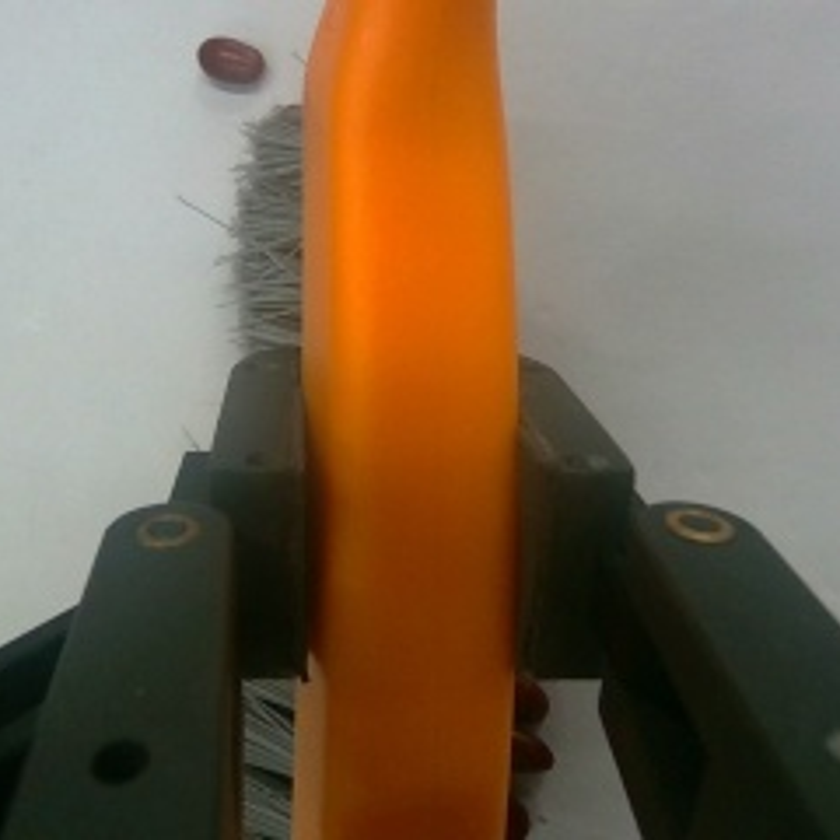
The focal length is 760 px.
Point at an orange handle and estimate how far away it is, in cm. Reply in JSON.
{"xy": [407, 239], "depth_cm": 7.9}
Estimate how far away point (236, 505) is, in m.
0.075
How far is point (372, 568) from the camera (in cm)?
8.0
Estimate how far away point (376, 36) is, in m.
0.077
